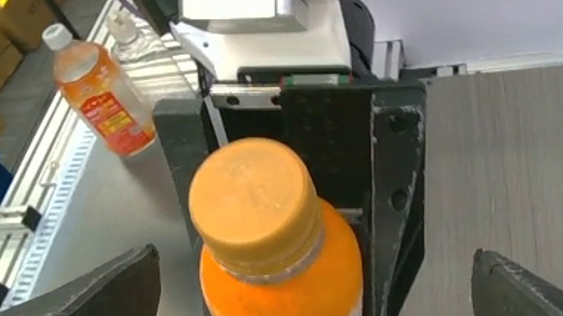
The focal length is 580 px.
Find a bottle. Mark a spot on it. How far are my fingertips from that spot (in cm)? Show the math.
Where the fingertips would meet: at (311, 259), depth ≈ 14.9 cm
Bottle: at (280, 260), depth ≈ 18.0 cm
Forward = object depth − fingertip depth = 18.0 − 14.9 = 3.1 cm
Right of the fingertips ≈ -1.0 cm
Down from the fingertips ≈ 0.4 cm
Total distance = √(forward² + right² + down²) = √(3.1² + (-1.0)² + 0.4²) = 3.3 cm
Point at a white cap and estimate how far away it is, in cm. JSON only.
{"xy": [56, 36], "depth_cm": 71.3}
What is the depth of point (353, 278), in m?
0.21
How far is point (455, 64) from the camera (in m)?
0.84
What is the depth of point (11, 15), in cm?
247.0
